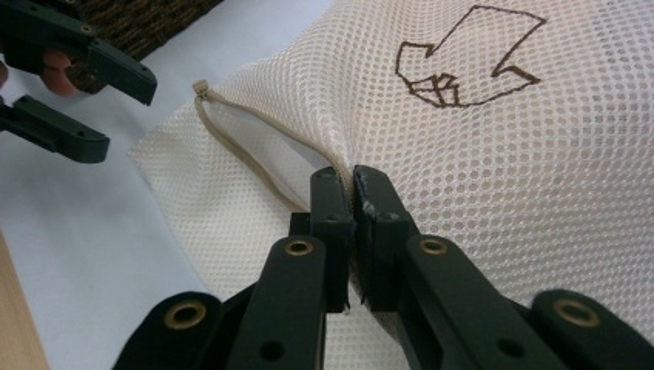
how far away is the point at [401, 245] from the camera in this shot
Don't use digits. Eighty millimetres
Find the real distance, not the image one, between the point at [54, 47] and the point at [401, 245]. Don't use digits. Two hundred thirty millimetres
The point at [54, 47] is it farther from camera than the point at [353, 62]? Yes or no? Yes
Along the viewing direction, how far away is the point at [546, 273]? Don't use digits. One hundred twenty-two millimetres
